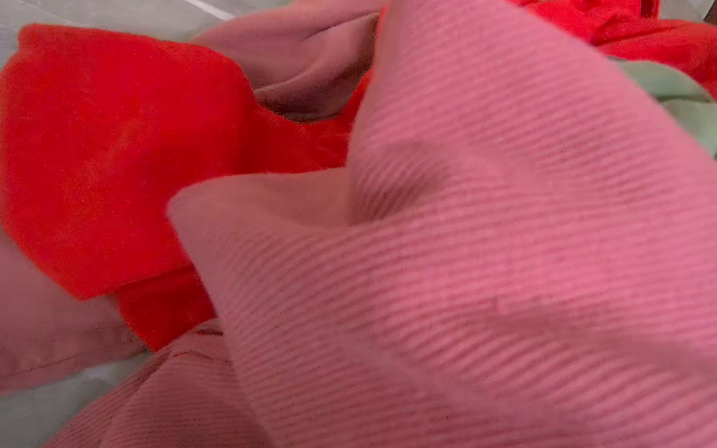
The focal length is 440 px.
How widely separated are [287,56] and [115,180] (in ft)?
0.36

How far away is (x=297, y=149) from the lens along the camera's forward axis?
0.667ft

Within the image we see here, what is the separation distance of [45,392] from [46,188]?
0.250 ft

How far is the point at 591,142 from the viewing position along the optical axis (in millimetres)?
62

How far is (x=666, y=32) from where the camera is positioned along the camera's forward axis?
0.17 m

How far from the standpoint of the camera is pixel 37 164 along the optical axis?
0.616 ft

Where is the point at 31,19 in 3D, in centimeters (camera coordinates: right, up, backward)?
(-17.2, 10.1, -27.7)

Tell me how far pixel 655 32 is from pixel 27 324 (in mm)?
277

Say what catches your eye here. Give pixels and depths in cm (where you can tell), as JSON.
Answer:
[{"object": "bright red cloth", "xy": [97, 158], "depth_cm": 18.2}, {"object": "dusty-pink cloth", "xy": [548, 314]}]

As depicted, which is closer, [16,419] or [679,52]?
[679,52]

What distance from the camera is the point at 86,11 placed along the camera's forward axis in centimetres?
28.7

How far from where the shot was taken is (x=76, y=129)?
18.8 centimetres

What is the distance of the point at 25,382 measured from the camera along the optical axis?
0.627ft

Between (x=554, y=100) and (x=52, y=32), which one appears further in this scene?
(x=52, y=32)

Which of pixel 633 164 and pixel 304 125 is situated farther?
pixel 304 125

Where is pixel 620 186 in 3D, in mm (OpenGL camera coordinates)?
(39, 5, -60)

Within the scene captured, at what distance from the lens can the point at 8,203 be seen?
0.19 meters

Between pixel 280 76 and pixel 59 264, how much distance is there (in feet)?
0.41
